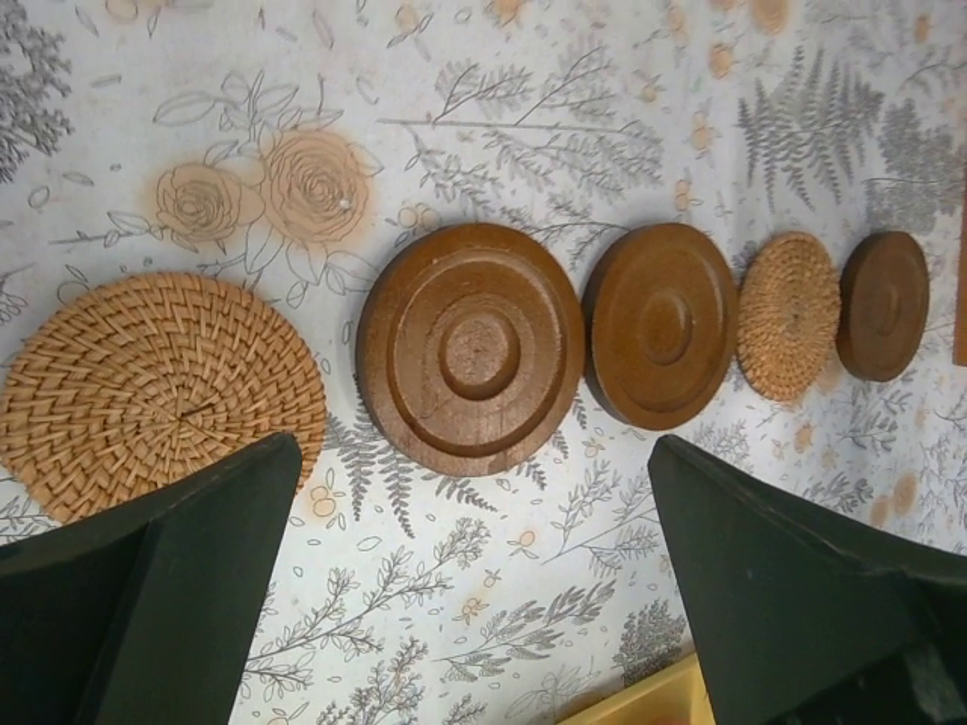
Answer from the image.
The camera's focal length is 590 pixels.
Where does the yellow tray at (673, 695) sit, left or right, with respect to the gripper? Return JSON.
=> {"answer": "right"}
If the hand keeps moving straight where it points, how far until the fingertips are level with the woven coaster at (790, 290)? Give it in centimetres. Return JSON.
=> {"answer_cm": 19.1}
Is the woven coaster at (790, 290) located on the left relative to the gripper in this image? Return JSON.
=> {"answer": false}
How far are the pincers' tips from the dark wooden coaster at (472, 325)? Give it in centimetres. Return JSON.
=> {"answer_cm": 11.0}
